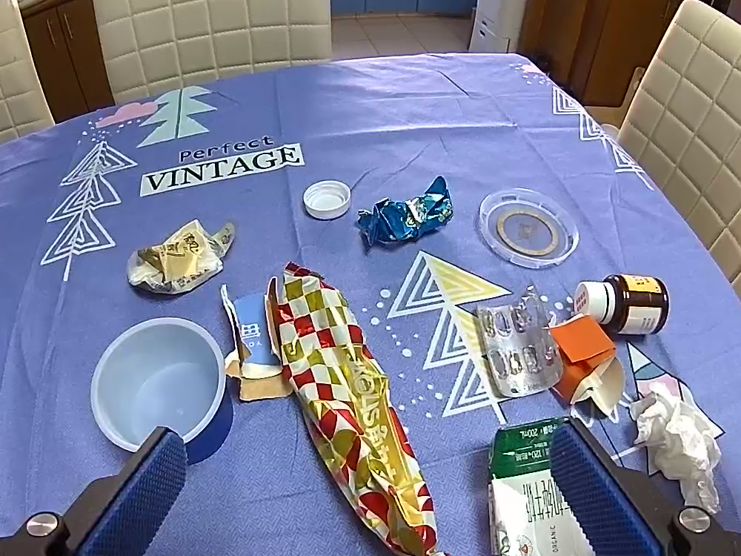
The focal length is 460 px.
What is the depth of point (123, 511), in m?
0.076
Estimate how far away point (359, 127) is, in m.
0.471
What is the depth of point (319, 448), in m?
0.258
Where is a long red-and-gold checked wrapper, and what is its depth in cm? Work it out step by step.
Position in the image: (361, 417)
Endpoints: (312, 436), (391, 403)
Span in pixels = sqrt((391 - 312)^2 + (436 - 403)^2) = 86 px
Physical span ≈ 5.1 cm
Distance = focal length * physical span / span in pixels = 460 * 5.1 / 86 = 27.3 cm
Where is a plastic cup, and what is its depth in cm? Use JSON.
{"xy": [158, 384], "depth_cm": 28.2}
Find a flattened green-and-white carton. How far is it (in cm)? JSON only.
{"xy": [531, 543], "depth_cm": 20.8}
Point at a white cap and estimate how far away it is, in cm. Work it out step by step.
Position in the image: (327, 199)
Endpoints: (301, 200), (350, 200)
Span in pixels = 350 - 301 = 49 px
Physical span ≈ 4.3 cm
Distance = focal length * physical span / span in pixels = 460 * 4.3 / 49 = 40.4 cm
